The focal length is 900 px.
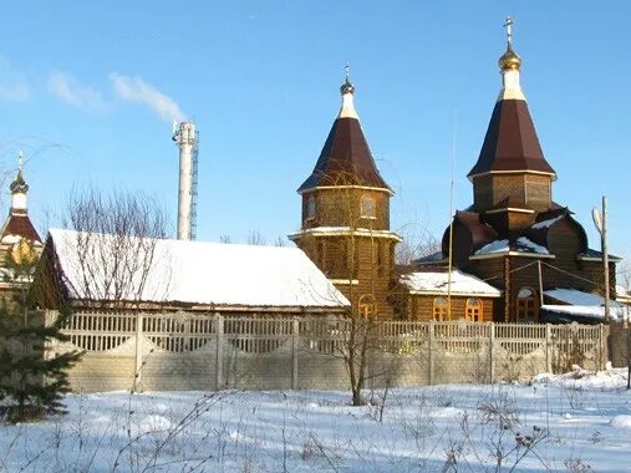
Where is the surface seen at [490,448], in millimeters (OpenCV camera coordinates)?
(1562, 1891, 8129)

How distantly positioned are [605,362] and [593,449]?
16.6m

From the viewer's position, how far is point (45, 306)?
22236 millimetres

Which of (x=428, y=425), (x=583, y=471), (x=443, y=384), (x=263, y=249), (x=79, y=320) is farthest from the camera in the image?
(x=263, y=249)

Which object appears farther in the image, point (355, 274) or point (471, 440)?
point (355, 274)

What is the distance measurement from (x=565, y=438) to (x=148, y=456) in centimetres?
435

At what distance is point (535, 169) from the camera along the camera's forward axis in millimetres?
43463

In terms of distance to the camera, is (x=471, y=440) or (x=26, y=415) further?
(x=26, y=415)

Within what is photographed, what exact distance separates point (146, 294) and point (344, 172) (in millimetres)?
7179

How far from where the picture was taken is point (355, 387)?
1492 centimetres

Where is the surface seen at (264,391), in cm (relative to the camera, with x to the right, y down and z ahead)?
(-103, 313, 1826)

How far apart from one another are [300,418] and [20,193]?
41379mm

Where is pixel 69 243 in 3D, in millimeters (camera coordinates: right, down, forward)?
(-6698, 187, 24387)

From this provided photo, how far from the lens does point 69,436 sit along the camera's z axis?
956 centimetres

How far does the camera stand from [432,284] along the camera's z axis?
3828cm

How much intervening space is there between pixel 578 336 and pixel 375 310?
986 centimetres

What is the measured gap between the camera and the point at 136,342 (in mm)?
17766

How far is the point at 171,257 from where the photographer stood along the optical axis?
25.7 meters

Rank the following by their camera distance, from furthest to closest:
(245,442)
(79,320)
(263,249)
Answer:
(263,249)
(79,320)
(245,442)

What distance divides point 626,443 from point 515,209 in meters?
34.5

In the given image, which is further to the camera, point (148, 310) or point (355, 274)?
point (148, 310)

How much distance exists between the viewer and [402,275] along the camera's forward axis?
37.3m

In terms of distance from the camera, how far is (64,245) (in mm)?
24229
